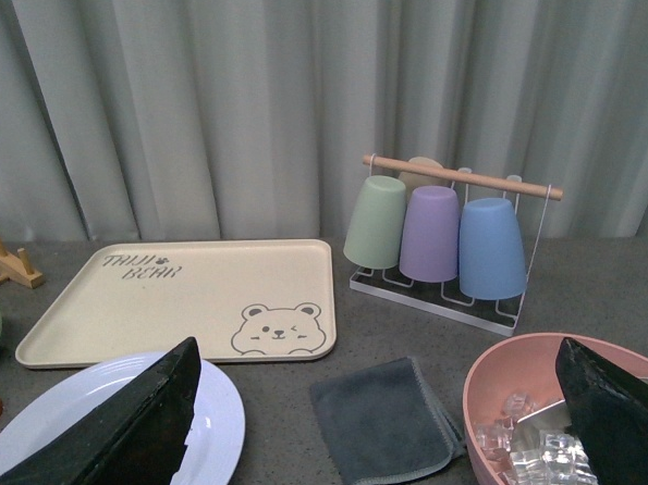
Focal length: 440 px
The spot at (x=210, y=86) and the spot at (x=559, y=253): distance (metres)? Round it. 0.62 m.
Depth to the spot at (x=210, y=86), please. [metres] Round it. 0.65 m.
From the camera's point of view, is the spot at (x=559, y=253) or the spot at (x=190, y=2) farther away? The spot at (x=559, y=253).
